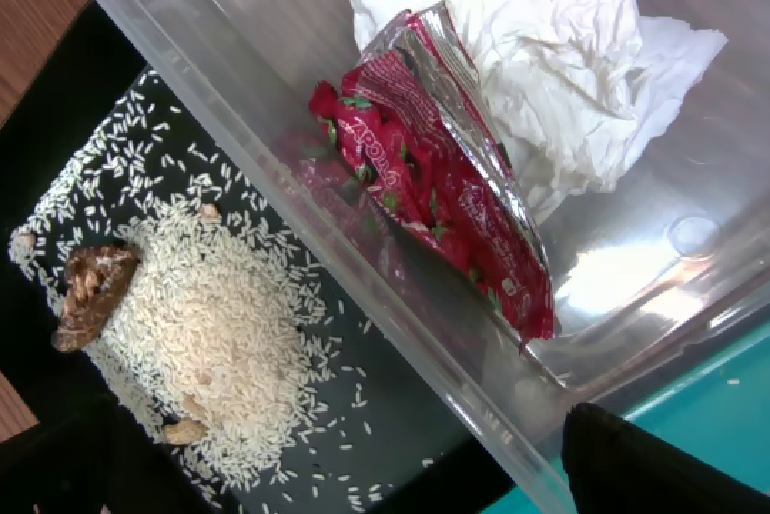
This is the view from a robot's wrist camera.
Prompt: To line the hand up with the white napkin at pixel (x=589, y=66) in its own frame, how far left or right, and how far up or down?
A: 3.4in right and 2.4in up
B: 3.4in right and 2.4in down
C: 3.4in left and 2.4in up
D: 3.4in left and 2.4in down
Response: A: 3.4in right and 2.4in up

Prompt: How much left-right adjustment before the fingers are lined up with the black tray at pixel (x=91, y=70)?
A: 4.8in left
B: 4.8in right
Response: A: 4.8in left

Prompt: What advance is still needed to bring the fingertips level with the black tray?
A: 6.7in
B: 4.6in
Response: A: 6.7in

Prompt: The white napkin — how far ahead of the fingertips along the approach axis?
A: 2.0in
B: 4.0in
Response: B: 4.0in

